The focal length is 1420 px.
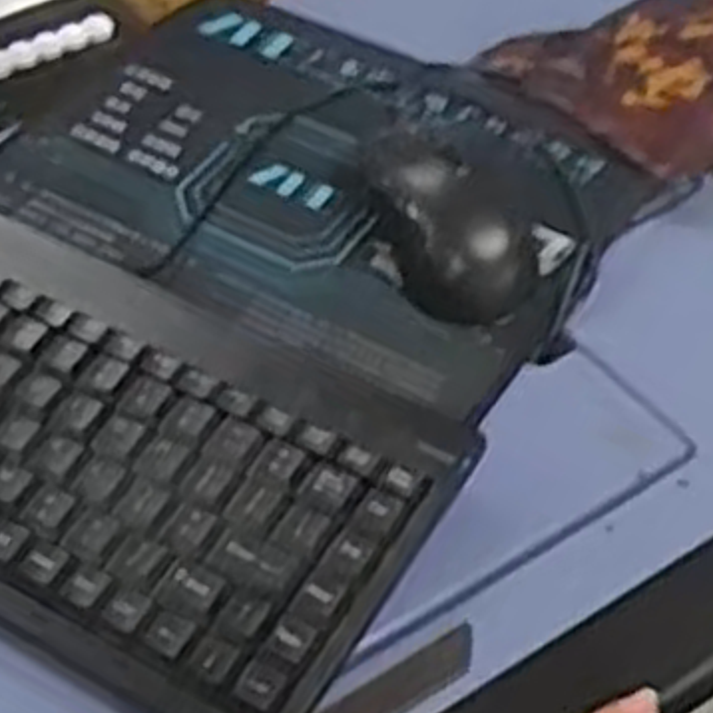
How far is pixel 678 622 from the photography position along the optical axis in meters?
0.49

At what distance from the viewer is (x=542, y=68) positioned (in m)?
0.69

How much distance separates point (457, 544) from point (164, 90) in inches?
11.03

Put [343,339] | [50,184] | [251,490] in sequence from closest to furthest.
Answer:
1. [251,490]
2. [343,339]
3. [50,184]

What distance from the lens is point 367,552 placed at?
1.543ft

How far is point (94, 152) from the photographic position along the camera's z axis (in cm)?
63.6

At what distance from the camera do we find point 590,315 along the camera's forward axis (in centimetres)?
57.9

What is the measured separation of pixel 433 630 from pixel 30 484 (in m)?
0.15

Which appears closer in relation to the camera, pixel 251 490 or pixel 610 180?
pixel 251 490

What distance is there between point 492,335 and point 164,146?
0.589 feet

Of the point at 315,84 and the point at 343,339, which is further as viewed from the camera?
the point at 315,84

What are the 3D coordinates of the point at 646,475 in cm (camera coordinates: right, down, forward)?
(10.4, 4.3, 52.9)

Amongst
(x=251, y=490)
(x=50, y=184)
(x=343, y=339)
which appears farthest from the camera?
(x=50, y=184)

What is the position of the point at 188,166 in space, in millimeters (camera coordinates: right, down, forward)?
(-76, -85, 633)

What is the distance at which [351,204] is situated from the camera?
62.0 cm

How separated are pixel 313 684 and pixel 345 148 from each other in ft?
0.92

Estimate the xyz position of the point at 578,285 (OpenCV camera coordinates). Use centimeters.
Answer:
(8.8, -2.8, 58.5)

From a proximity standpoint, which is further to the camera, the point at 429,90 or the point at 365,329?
the point at 429,90

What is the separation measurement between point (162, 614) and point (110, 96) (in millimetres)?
291

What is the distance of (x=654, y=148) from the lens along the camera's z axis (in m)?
0.64

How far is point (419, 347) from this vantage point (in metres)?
0.56

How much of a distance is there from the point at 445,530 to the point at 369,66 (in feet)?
0.88

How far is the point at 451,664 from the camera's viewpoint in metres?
0.47
